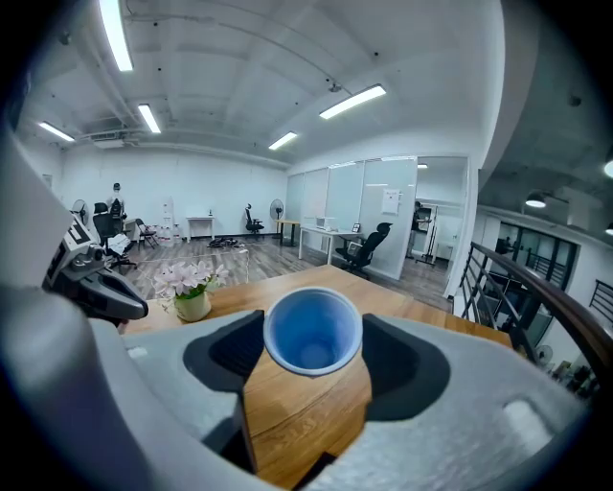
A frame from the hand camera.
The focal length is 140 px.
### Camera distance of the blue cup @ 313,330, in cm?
11.2 centimeters

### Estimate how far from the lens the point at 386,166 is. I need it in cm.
259.3 centimeters

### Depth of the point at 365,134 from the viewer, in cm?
281.7 centimeters

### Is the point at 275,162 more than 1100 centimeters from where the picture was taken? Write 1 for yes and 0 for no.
0

